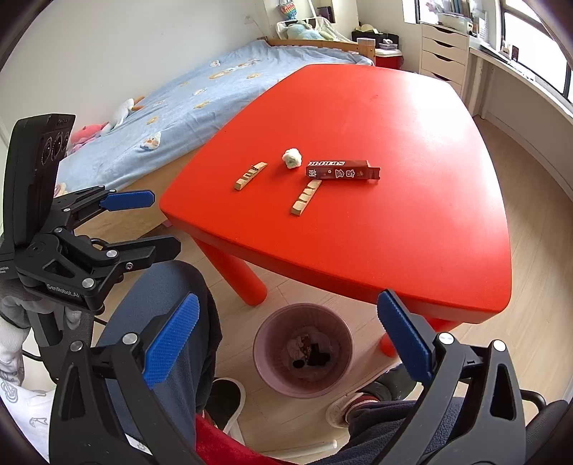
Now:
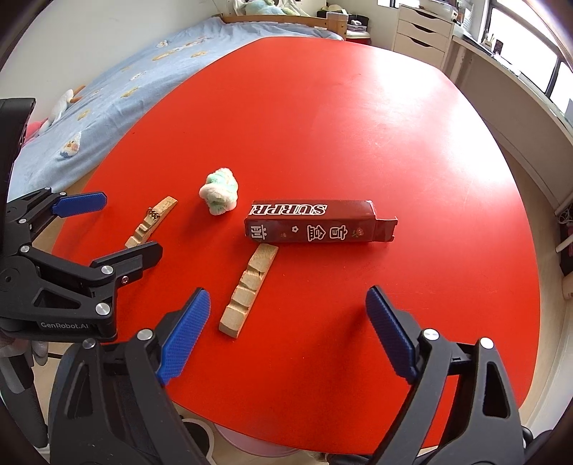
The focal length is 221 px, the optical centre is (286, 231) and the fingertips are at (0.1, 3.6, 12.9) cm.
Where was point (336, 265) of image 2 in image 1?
[349, 188]
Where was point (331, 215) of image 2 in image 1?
[346, 165]
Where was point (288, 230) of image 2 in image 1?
[326, 172]
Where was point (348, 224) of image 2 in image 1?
[355, 169]
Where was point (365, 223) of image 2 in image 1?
[363, 169]
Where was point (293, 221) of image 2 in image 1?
[329, 167]
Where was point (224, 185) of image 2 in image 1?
[295, 154]
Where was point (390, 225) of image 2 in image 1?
[377, 170]
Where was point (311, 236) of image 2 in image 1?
[337, 175]
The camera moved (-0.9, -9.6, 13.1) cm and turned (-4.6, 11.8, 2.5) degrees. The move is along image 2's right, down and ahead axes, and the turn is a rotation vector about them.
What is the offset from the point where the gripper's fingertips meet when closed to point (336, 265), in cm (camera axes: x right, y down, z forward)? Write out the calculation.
Same point in image 1: (349, 188)
Lens distortion: small
Corrected for the turn = (349, 188) rotated by (4.6, -11.8, -2.5) degrees = (300, 169)
Disparity in y = 169 - 265 = -96 px
Pixels from centre = 169 - 231 = -62 px
Depth = (focal length * move down - pixels from centre * move ahead) / disparity = (221 * (-9.6) - (-62) * 13.1) / (-96) = (-2121.6 - (-812.2)) / (-96) = -1309.4 / (-96) = 13.6 cm
Right of the camera = (x - centre x) * depth / focal length = (336 - 286) * 13.6 / 221 = 3.1 cm
Down from the camera = (y - centre y) * depth / focal length = (265 - 231) * 13.6 / 221 = 2.1 cm
Offset = (right, down, depth) - fingertips = (3.1, 2.1, 13.6) - (0.1, 3.6, 12.9) = (3.0, -1.5, 0.7) cm
Would closing now pinch that exact spot? maybe
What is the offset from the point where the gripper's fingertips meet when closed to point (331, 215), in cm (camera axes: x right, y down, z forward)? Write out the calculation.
Same point in image 1: (346, 165)
Lens distortion: too large to triangulate
Depth by eye: about 12.7 cm
Right of the camera = (x - centre x) * depth / focal length = (331 - 286) * 12.7 / 221 = 2.6 cm
Down from the camera = (y - centre y) * depth / focal length = (215 - 231) * 12.7 / 221 = -0.9 cm
Offset = (right, down, depth) - fingertips = (2.6, -0.9, 12.7) - (0.1, 3.6, 12.9) = (2.5, -4.5, -0.2) cm
Would closing now pinch that exact spot? no
